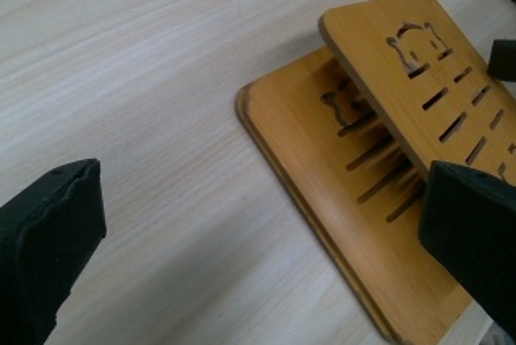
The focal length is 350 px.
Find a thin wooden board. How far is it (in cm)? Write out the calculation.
Location: (351, 180)
Edge pixels: (280, 70), (448, 328)
Size in pixels = sqrt((448 - 280)^2 + (328 - 70)^2) = 308 px
Actual size: about 14.3 cm
Distance from the camera = focal length * actual size / size in pixels = 350 * 14.3 / 308 = 16.2 cm
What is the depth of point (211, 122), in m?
0.166
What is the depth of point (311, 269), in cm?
15.7
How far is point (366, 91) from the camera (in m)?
0.153
